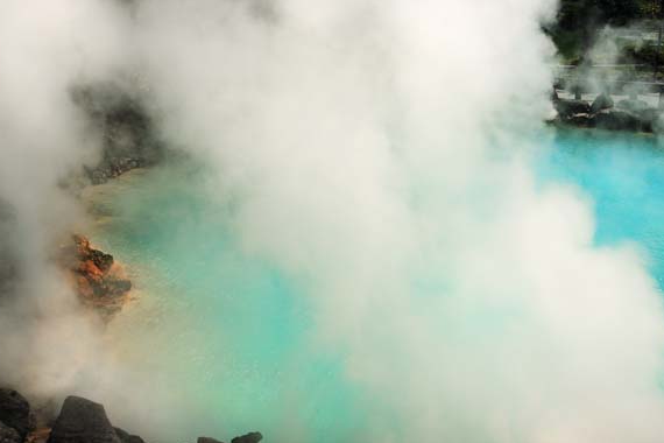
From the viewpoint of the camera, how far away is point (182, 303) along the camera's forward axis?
33.1ft

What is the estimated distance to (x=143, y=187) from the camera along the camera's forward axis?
1564cm

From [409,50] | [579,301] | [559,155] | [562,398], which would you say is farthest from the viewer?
[559,155]

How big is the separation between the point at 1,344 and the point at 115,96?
8.89 metres

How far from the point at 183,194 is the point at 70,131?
5.37 m

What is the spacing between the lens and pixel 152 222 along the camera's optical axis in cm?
1343

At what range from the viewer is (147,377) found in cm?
825

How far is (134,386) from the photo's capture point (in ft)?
26.3

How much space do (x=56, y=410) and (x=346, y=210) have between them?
4.77 meters

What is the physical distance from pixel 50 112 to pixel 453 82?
20.7ft

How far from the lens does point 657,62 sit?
34167 mm

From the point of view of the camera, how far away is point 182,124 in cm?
1505

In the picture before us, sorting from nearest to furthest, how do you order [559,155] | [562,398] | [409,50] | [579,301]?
[562,398], [579,301], [409,50], [559,155]

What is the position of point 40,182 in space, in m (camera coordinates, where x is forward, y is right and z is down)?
(8.92, -3.46, -0.49)

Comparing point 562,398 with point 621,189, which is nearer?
point 562,398

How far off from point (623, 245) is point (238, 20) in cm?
793

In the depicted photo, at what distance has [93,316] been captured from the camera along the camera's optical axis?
9.15 meters

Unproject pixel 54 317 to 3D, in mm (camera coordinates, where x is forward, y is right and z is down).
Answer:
(8694, -3188, 1106)

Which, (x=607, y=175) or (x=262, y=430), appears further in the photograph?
(x=607, y=175)

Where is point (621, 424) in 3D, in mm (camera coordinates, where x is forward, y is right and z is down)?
(6992, 3026, 2128)

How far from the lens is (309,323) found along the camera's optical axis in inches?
361

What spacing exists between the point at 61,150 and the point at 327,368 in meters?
4.34
